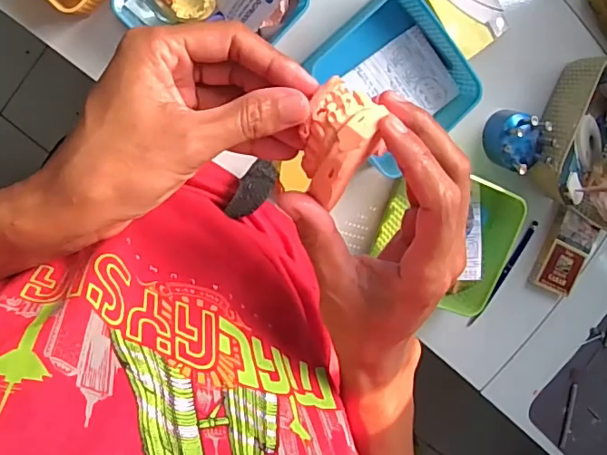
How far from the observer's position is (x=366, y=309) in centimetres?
28.2

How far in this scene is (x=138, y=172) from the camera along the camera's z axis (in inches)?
8.71

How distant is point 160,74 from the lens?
23.0cm

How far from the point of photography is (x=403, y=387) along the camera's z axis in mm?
348

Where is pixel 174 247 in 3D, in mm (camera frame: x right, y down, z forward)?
(-77, 12, 330)

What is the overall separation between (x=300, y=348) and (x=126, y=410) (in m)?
0.16

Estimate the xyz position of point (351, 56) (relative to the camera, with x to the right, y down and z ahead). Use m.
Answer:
(0.051, -0.156, 0.509)

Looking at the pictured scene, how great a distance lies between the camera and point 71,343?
0.21m

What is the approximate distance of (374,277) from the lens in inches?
11.00

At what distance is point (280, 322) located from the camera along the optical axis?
0.35 meters

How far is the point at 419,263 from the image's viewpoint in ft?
0.85

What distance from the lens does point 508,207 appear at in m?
0.59

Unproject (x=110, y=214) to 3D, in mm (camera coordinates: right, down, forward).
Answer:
(-80, -5, 224)
